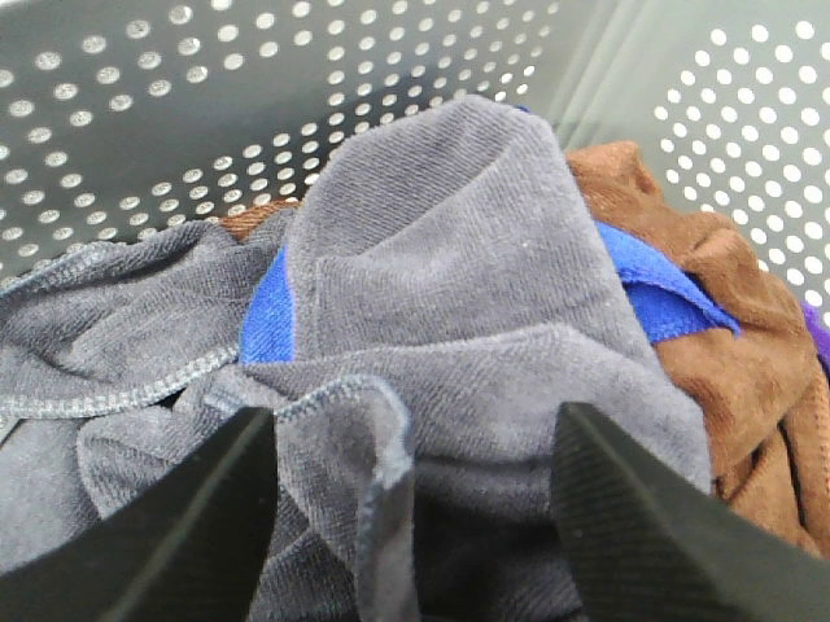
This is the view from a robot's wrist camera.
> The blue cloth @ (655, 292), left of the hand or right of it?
Right.
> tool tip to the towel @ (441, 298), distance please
53mm.
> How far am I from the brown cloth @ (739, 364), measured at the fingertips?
121mm.
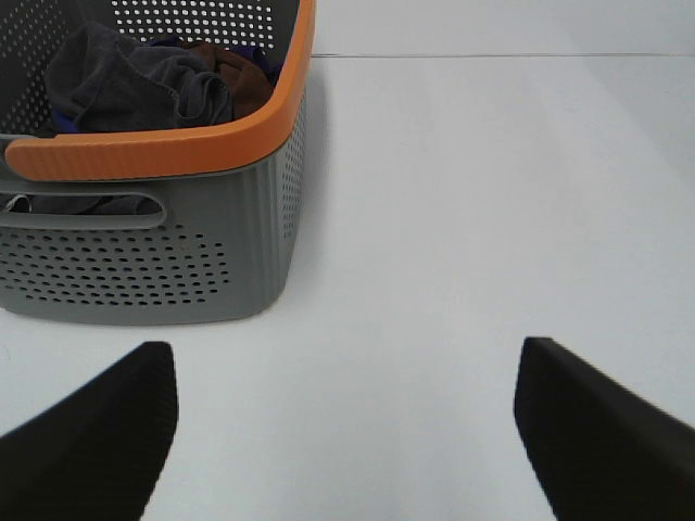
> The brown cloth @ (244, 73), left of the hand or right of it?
Left.
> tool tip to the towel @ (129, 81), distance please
402mm.
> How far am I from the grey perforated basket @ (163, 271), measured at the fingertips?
272mm.
